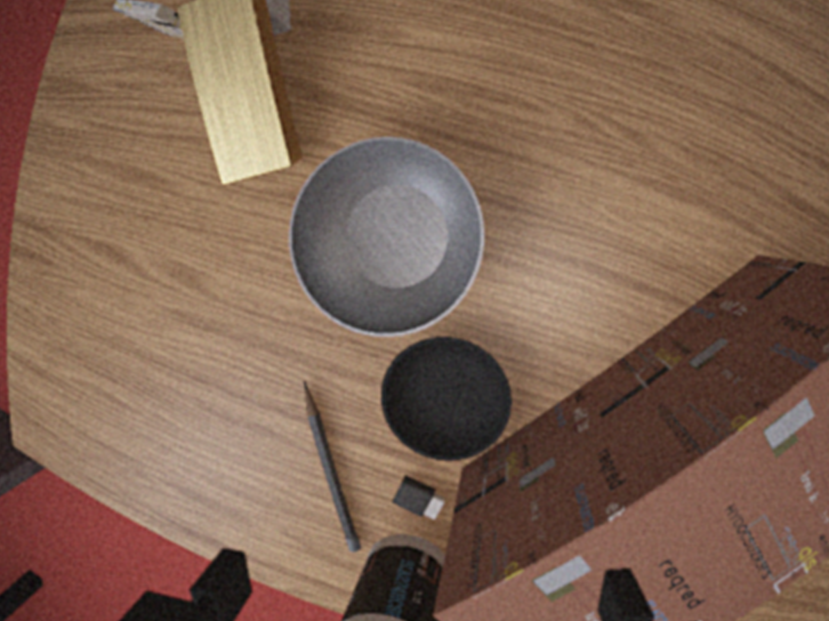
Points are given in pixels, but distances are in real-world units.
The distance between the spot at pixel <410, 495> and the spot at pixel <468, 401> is 8.2 cm.
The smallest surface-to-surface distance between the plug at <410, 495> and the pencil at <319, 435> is 3.7 cm.
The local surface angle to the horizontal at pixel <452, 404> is 0 deg.
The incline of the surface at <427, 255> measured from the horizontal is 0 deg.
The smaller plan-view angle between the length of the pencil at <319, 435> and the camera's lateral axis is 78 deg.
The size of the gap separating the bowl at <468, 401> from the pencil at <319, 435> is 5.2 cm.
